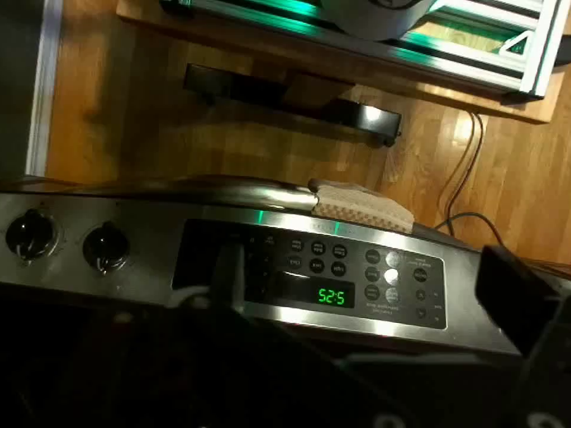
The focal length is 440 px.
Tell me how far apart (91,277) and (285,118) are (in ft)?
3.246

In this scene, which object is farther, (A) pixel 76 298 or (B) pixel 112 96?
(B) pixel 112 96

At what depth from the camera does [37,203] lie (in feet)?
1.538

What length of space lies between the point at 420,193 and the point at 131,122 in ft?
3.078

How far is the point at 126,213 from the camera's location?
48.5cm

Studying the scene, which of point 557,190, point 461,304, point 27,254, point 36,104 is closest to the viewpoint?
point 27,254

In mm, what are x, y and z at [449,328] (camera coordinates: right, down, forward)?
(186, 130, 500)

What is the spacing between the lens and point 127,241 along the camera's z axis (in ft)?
1.546

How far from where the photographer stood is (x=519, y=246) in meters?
1.505

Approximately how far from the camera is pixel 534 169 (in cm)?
147.9

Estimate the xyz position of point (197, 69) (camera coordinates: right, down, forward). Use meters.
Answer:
(-0.249, -0.410, 1.232)

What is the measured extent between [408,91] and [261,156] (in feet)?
2.529

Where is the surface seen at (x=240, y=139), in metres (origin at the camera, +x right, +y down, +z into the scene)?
(-0.139, -0.230, 1.341)

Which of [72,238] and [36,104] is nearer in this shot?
[72,238]

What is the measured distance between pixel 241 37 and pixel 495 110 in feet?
1.205

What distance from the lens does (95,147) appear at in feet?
4.256

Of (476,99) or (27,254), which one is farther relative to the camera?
(476,99)

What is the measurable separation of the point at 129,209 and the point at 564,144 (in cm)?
150.4

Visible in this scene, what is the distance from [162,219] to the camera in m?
0.490

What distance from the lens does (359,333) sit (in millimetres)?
480

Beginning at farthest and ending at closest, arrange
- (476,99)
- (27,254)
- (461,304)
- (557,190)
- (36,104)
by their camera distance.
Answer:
(557,190) > (36,104) > (476,99) > (461,304) > (27,254)

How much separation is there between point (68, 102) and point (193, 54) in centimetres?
39.6

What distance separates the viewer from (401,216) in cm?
62.0
